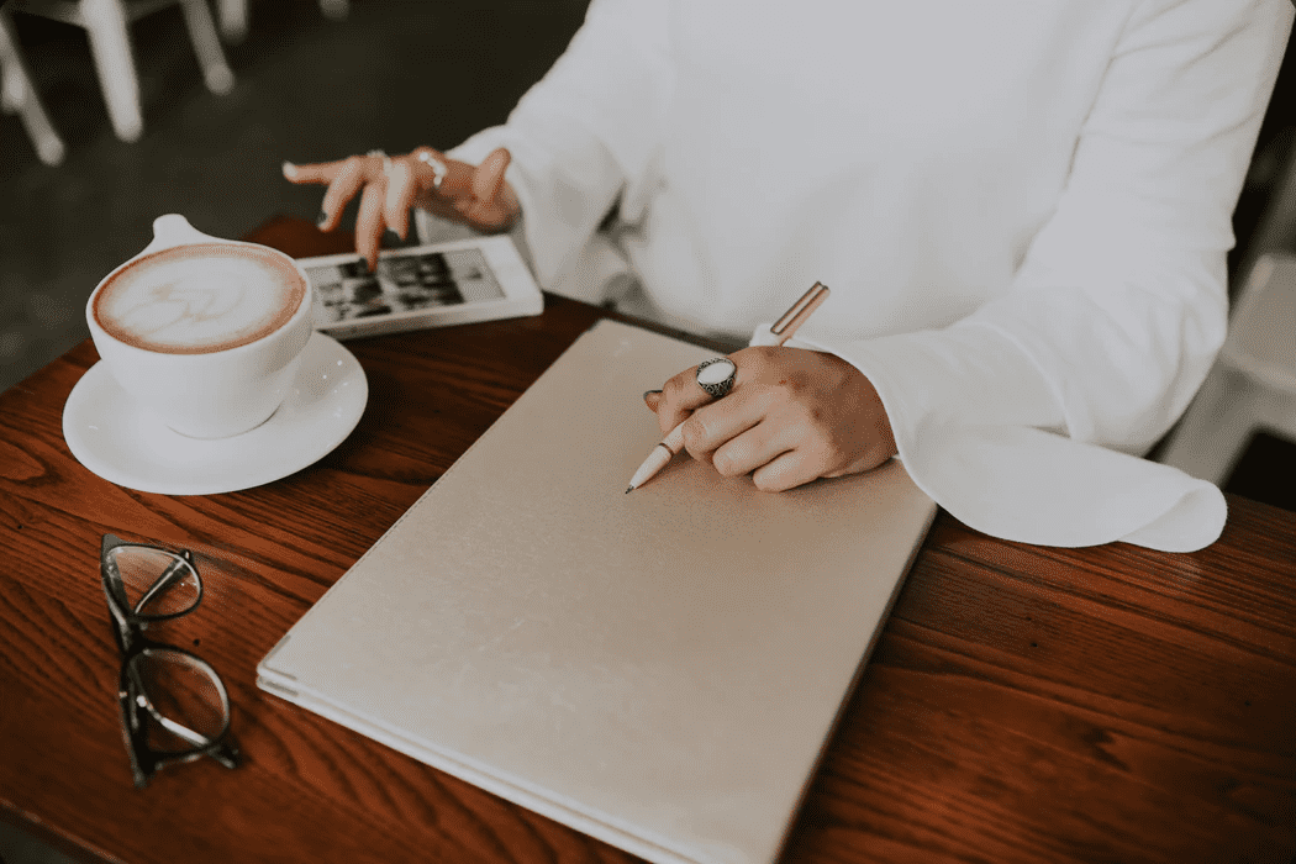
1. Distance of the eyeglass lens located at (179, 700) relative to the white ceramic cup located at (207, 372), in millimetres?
approx. 151 millimeters
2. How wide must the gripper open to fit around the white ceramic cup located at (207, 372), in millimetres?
approx. 106 millimeters
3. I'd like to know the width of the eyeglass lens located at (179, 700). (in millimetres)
approx. 49 millimeters
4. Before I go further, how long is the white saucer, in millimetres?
approx. 152 millimeters
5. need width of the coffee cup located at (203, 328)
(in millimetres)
approx. 106 millimeters
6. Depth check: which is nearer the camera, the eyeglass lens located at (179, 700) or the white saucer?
the eyeglass lens
